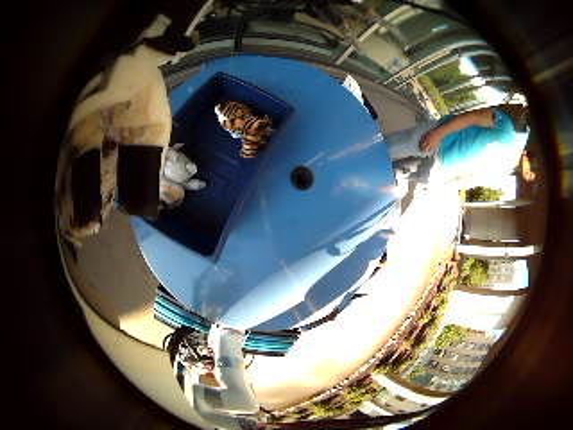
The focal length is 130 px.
depth from camera for the round blue table located at (332, 224)
It's about 17.3 inches away.
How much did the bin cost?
Can't tell from the photo.
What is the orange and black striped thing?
It looks like a stuffed toy tiger.
Order the dark blue container located at (219, 171) and the small white toy located at (179, 174) by distance to the camera: which is closest?
That's the small white toy.
Along the viewing direction, how far away is the orange striped toy located at (244, 126)?
I'd estimate 10.2 inches.
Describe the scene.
A fisheye view looks down on a blue surface with a dark blue bin holding soft toys. A person in a turquoise top is off to one side, and bright windows show greenery outside.
